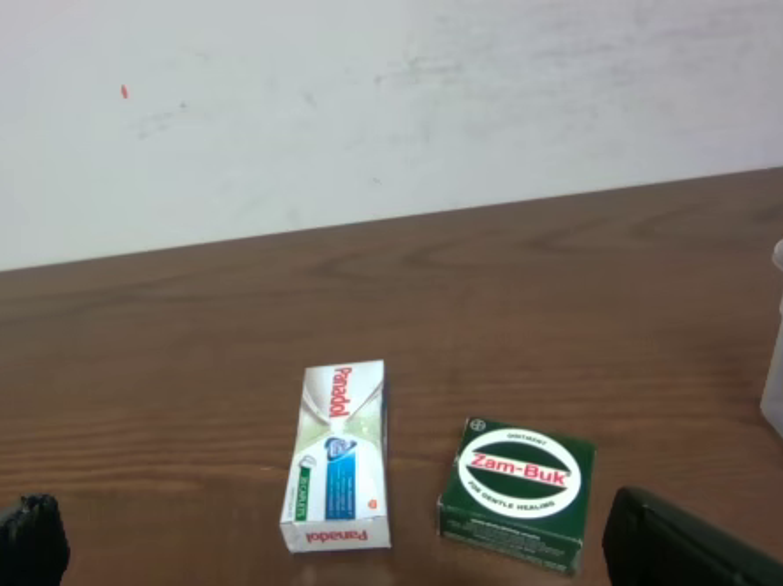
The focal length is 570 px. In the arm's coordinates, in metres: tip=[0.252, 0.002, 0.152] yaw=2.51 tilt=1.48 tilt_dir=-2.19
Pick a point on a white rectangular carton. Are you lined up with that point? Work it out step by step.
White rectangular carton: at (335, 509)
Spot straight below the gripper: below the picture
Gap right in the picture ≈ -0.010 m
Gap up in the picture ≈ 0.119 m
Picture right, in the arm's axes = (cos(yaw), sin(yaw)) = (cos(2.51), sin(2.51)) = (-0.807, 0.590)
Picture up, in the arm's axes = (-sin(yaw), cos(yaw)) = (-0.590, -0.807)
Move = gap right · picture right + gap up · picture up = -0.010 · (-0.807, 0.590) + 0.119 · (-0.590, -0.807) = (-0.062, -0.102) m
New position = tip + move = (0.252, 0.002) + (-0.062, -0.102) = (0.190, -0.100) m
Length of the move = √((-0.062)² + (-0.102)²) = 0.119 m
Lined up (within 0.02 m)? 0.119 ≥ 0.02, so no
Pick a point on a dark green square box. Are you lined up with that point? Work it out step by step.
Dark green square box: at (514, 498)
Spot straight below the gripper: below the picture
Gap right in the picture ≈ 0.072 m
Gap up in the picture ≈ 0.116 m
Picture right, in the arm's axes = (cos(yaw), sin(yaw)) = (cos(2.51), sin(2.51)) = (-0.807, 0.590)
Picture up, in the arm's axes = (-sin(yaw), cos(yaw)) = (-0.590, -0.807)
Move = gap right · picture right + gap up · picture up = 0.072 · (-0.807, 0.590) + 0.116 · (-0.590, -0.807) = (-0.127, -0.051) m
New position = tip + move = (0.252, 0.002) + (-0.127, -0.051) = (0.125, -0.049) m
Length of the move = √((-0.127)² + (-0.051)²) = 0.137 m
Lined up (within 0.02 m)? 0.137 ≥ 0.02, so no
